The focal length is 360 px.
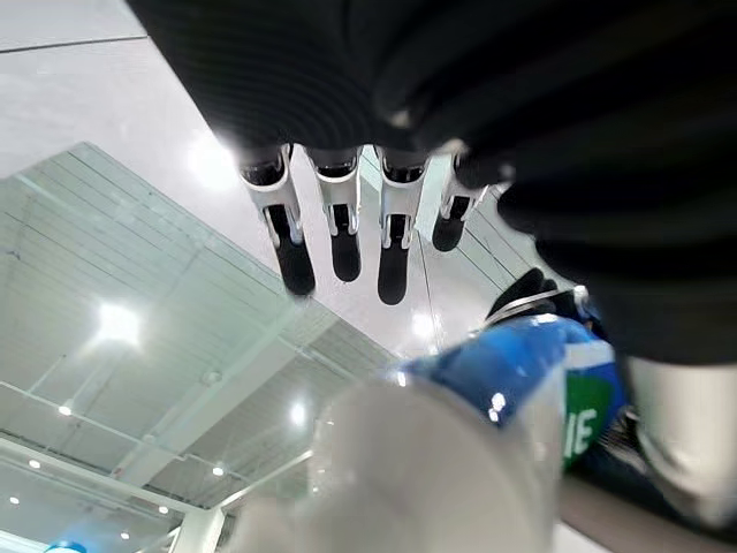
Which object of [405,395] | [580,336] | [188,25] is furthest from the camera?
[580,336]

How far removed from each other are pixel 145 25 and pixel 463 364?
4.19 inches

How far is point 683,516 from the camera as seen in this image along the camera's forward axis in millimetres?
123

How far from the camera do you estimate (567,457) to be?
0.141 metres

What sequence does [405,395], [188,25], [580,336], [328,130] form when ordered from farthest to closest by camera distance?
[580,336] > [405,395] > [328,130] > [188,25]

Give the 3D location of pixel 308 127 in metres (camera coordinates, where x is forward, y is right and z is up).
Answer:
(0.081, -0.016, 0.038)

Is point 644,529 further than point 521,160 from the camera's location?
Yes

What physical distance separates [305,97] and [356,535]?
0.320ft

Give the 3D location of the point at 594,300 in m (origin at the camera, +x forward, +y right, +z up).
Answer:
(0.087, 0.051, 0.000)

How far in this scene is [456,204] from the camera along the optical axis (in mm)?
193

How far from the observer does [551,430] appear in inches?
4.70

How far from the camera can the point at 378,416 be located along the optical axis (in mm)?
104

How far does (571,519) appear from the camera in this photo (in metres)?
0.142

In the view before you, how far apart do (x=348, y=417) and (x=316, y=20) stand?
0.306ft

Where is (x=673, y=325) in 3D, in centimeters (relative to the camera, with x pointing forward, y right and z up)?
(7.6, 6.1, -0.5)

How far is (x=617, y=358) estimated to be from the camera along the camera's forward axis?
0.100 metres

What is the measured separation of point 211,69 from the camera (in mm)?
66

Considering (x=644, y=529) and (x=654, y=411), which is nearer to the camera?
(x=654, y=411)

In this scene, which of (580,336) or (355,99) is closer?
(355,99)

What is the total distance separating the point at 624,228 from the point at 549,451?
0.081 m

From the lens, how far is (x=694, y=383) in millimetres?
86

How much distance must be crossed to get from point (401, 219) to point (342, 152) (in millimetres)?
79
